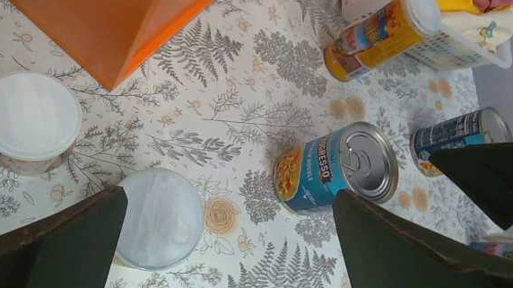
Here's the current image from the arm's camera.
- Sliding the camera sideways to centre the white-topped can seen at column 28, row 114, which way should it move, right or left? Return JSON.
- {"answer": "left"}
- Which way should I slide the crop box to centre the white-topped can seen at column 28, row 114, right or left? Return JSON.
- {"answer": "left"}
